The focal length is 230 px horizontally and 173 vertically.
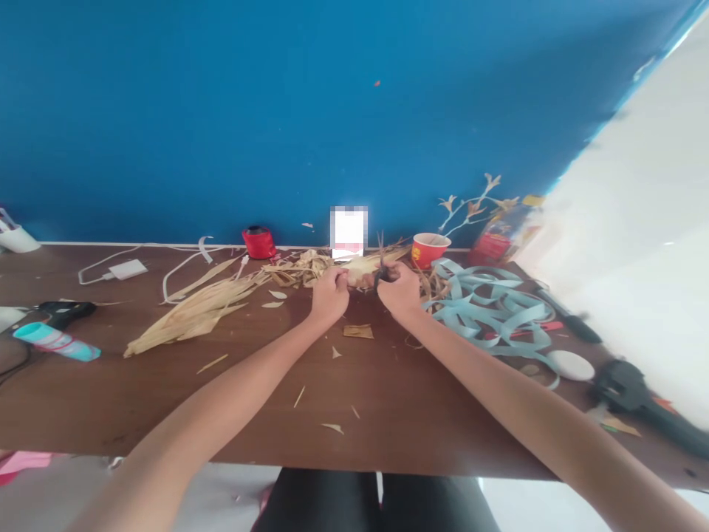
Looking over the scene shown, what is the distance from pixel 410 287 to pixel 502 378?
0.18 m

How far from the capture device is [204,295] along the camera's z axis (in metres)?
0.39

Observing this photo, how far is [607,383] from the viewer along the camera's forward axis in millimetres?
333

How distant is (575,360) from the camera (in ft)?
1.17

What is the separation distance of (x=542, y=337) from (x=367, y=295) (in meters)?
0.28

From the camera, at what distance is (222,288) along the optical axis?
16.14 inches

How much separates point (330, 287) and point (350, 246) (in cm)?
17.2

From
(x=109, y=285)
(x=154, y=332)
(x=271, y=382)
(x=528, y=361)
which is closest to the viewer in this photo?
(x=271, y=382)

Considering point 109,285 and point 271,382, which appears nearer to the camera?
point 271,382

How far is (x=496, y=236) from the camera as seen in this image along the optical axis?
1.605 ft

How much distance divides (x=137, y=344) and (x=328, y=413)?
0.31 meters

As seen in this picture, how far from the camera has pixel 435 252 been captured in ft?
1.67

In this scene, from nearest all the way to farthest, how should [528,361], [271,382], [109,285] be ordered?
[271,382], [528,361], [109,285]

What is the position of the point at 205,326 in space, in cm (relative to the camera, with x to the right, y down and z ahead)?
(-22.6, 12.1, 32.8)

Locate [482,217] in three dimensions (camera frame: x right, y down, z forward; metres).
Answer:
(0.264, -0.137, 0.515)

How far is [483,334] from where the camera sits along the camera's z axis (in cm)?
39.4

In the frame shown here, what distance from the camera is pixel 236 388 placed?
0.860 ft

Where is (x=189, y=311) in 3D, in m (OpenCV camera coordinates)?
(-0.277, 0.101, 0.362)

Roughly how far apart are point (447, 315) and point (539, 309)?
14.2 cm

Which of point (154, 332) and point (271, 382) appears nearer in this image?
point (271, 382)

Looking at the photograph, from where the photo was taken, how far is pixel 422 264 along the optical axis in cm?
52.6

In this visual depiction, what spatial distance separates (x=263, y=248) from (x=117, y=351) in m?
0.34
